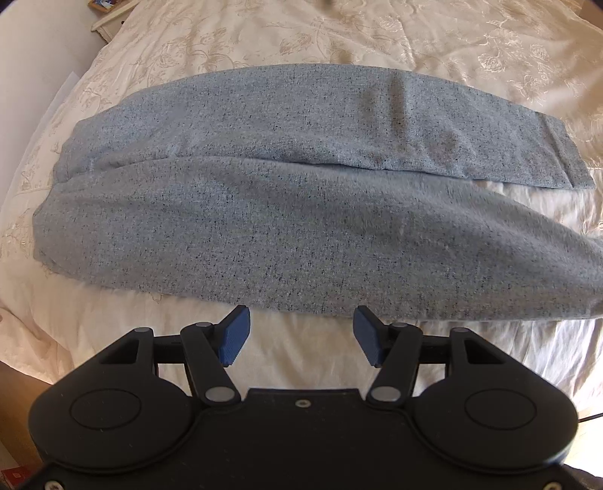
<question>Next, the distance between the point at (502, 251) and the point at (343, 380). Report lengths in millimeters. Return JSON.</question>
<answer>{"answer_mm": 210}</answer>
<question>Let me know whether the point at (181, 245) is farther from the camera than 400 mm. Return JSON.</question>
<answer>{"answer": false}</answer>
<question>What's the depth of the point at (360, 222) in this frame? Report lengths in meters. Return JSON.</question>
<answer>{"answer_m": 0.28}</answer>
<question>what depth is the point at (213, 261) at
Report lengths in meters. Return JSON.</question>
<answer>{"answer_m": 0.29}</answer>
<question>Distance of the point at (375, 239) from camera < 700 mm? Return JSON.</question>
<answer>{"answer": true}</answer>
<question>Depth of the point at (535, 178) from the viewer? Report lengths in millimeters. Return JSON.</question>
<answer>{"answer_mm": 260}</answer>
